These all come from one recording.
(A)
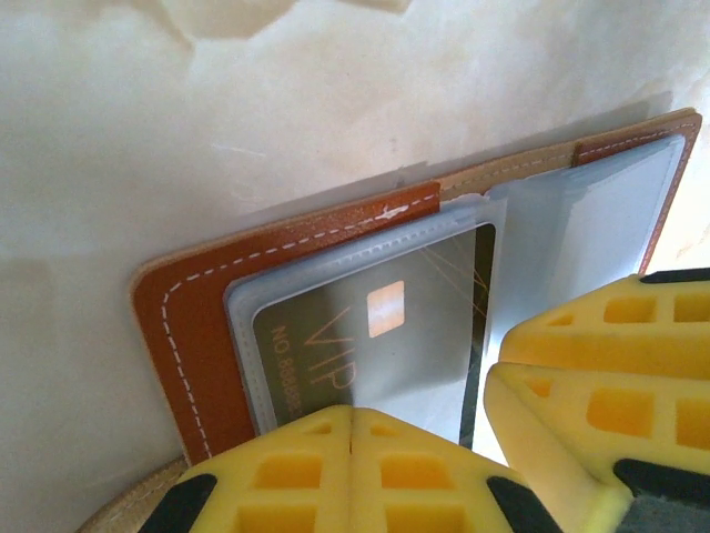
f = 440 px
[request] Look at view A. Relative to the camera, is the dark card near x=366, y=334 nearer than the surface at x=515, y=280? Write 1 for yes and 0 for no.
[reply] 1
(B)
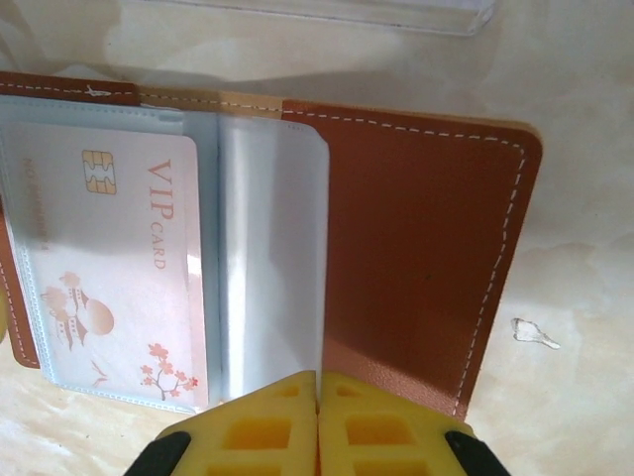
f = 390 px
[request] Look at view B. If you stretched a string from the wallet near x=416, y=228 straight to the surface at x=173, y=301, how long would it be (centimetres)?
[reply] 7.2
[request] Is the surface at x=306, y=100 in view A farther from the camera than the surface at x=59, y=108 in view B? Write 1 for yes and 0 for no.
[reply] 0
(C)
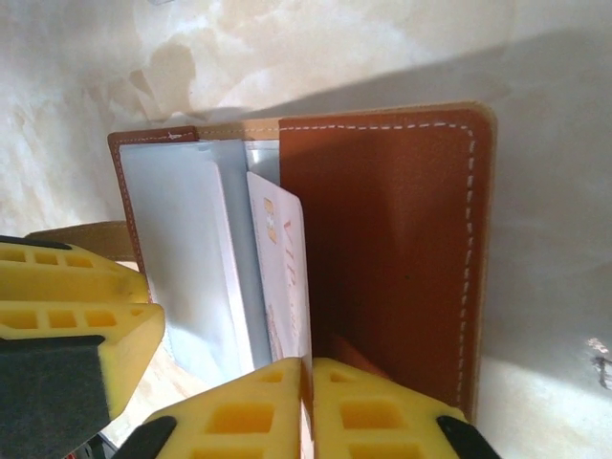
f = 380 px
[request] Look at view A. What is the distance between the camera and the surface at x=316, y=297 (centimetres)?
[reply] 7.6
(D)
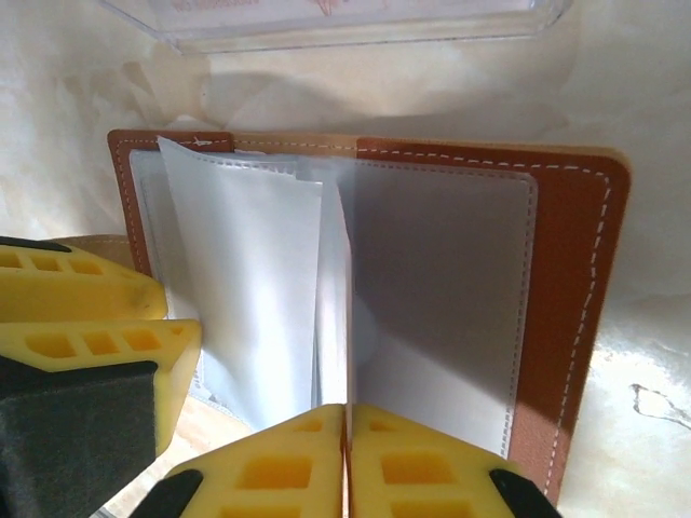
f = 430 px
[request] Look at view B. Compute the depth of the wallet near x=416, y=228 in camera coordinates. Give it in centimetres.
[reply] 10.7
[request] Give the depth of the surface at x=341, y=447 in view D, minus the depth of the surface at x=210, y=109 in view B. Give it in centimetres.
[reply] -3.2
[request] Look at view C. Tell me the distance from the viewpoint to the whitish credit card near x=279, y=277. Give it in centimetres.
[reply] 10.3
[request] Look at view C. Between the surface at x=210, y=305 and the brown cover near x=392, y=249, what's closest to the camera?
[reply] brown cover near x=392, y=249
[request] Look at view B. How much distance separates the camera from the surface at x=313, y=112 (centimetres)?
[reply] 10.0
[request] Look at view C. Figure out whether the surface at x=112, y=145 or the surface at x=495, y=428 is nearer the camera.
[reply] surface at x=495, y=428
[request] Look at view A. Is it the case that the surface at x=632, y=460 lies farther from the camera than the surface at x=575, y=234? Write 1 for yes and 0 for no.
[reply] 0
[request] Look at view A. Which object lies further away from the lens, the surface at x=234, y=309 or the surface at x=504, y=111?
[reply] surface at x=504, y=111
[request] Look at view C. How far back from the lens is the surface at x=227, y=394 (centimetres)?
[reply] 7.1
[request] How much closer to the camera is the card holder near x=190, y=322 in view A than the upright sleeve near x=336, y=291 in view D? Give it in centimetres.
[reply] 4.9
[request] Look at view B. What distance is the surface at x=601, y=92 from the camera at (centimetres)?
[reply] 9.3
